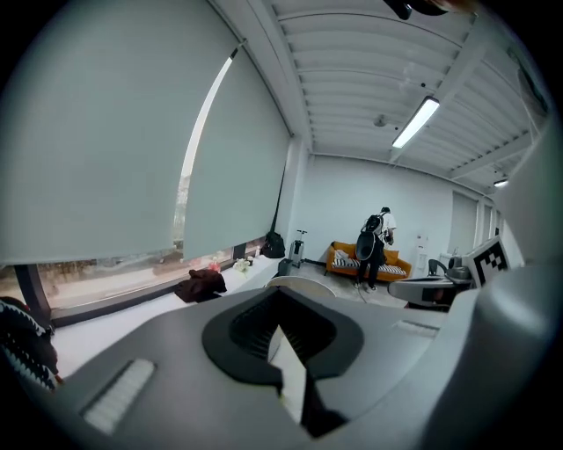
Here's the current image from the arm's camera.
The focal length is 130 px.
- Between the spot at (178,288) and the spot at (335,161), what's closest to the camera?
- the spot at (178,288)
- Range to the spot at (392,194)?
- 2.51m
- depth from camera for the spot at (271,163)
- 1.71m
